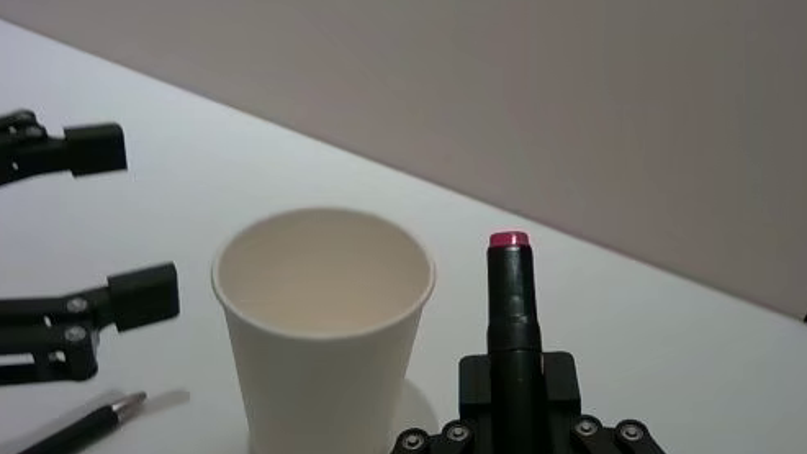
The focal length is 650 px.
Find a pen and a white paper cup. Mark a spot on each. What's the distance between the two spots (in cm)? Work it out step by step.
Pen: at (58, 451), depth ≈ 28.4 cm
White paper cup: at (324, 289), depth ≈ 29.9 cm
Offset across the image ≈ 13.5 cm
Depth offset = 29.9 - 28.4 = 1.5 cm
Distance = √(offset across the image² + depth offset²) = √(13.5² + 1.5²) = 13.6 cm
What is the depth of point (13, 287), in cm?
37.3
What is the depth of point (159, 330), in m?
0.361
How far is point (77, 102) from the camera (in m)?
0.560
